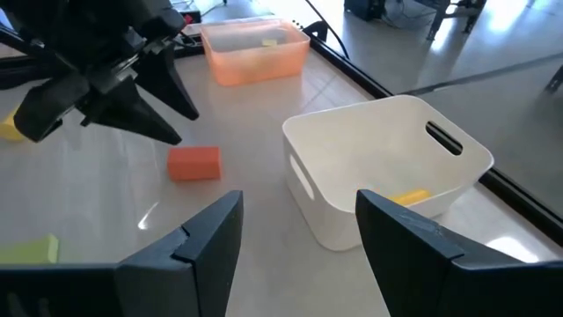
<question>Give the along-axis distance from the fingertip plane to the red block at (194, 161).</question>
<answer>212 mm</answer>
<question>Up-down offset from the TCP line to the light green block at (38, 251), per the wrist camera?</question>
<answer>120 mm down</answer>
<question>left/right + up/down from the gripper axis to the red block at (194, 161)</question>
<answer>109 mm left, then 67 mm down</answer>
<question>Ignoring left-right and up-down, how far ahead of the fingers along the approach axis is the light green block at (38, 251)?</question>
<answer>120 mm</answer>
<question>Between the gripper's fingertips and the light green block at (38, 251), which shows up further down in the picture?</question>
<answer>The light green block at (38, 251)</answer>
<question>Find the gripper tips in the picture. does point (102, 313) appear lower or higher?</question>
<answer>Lower</answer>
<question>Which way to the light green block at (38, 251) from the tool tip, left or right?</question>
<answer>Left</answer>
